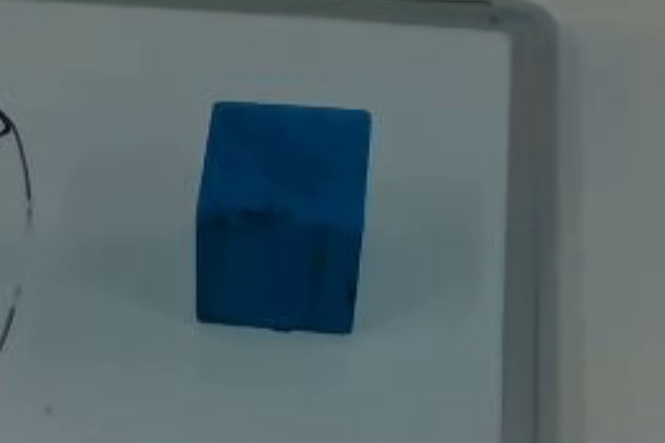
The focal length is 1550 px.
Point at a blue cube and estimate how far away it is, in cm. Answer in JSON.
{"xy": [286, 169], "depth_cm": 45.6}
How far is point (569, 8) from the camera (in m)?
0.59
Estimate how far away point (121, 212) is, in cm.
51.8
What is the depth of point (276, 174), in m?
0.45
